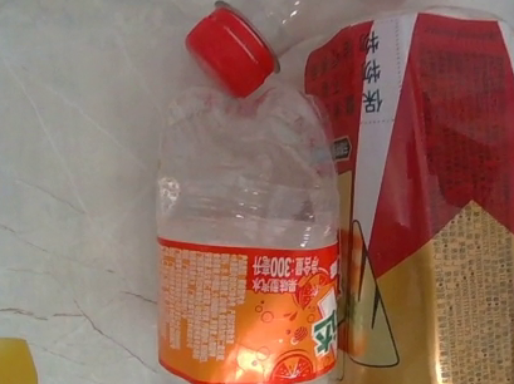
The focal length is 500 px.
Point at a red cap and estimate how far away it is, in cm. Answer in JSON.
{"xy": [230, 48], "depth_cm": 16.2}
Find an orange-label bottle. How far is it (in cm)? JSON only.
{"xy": [246, 314], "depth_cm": 13.8}
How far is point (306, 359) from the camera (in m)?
0.144
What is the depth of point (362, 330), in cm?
15.4
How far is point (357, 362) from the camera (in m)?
0.156
